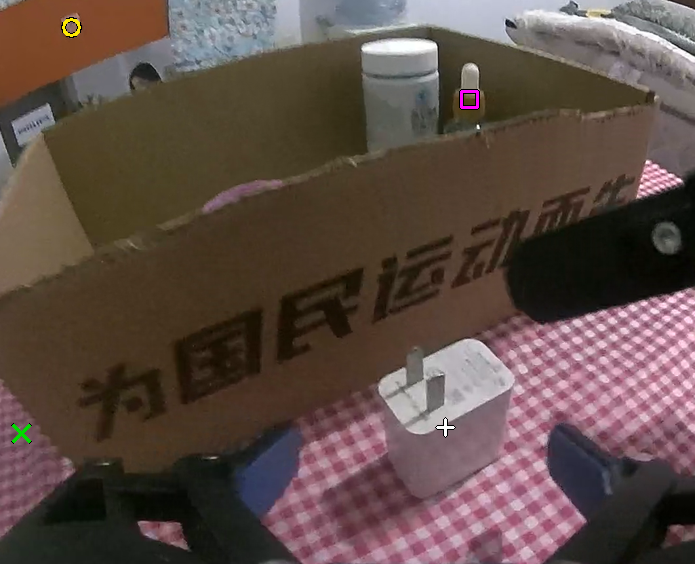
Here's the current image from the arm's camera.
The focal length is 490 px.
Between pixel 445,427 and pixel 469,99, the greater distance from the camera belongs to pixel 469,99.
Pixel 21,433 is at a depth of twenty-two centimetres.
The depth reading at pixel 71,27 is eighty-four centimetres.
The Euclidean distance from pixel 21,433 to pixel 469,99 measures thirty-four centimetres.
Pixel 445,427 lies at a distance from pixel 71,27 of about one hundred thirteen centimetres.
